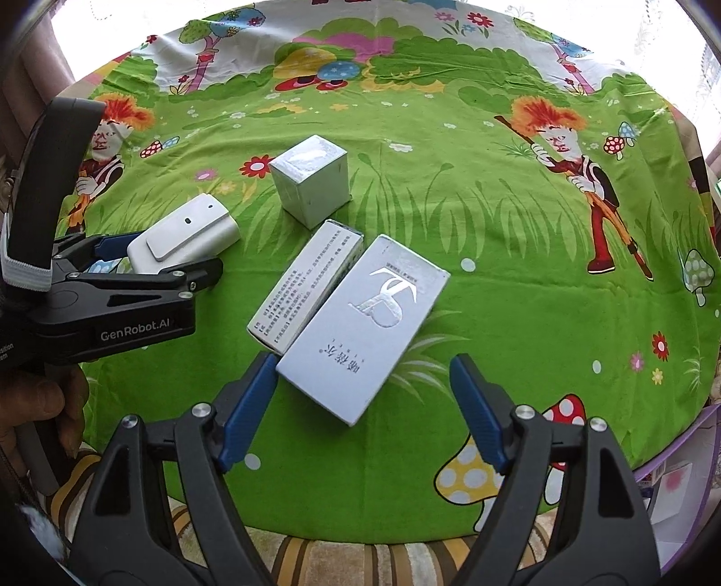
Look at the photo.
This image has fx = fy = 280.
the tall grey-white carton @ (356, 338) grip opening: 4 centimeters
